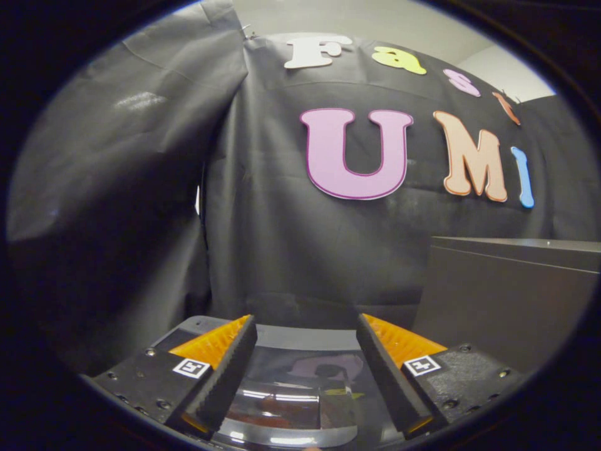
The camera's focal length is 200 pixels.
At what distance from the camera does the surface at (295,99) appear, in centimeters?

Depth: 44.6 centimeters.

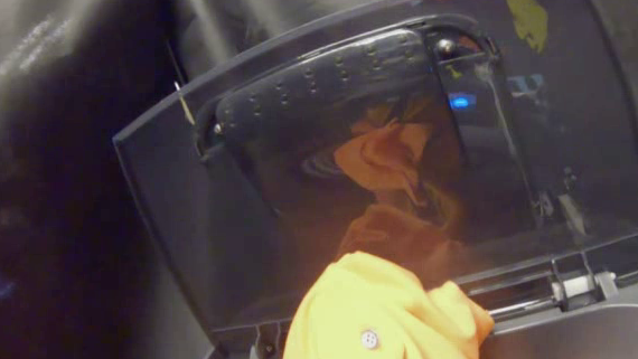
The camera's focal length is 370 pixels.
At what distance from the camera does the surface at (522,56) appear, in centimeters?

Depth: 19.0 centimeters.

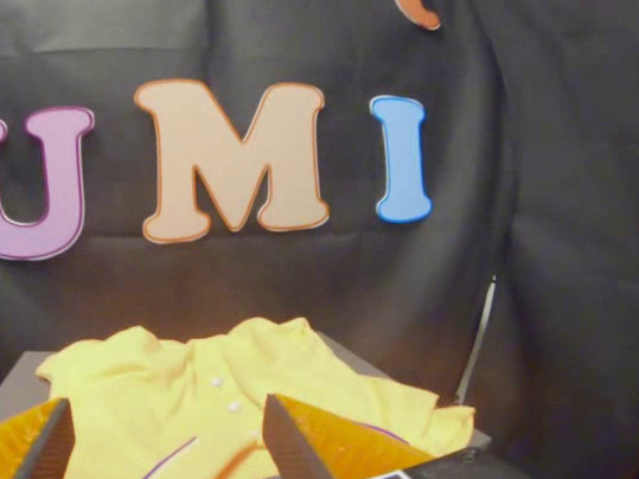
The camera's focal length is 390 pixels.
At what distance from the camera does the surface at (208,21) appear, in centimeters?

Depth: 58.4 centimeters.

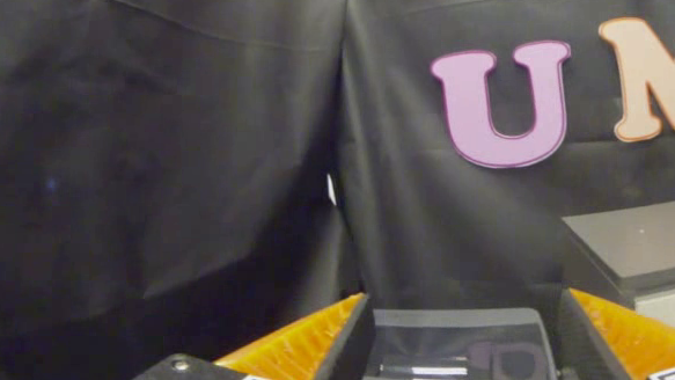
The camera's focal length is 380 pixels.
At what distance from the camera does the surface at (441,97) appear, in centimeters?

Depth: 66.3 centimeters.

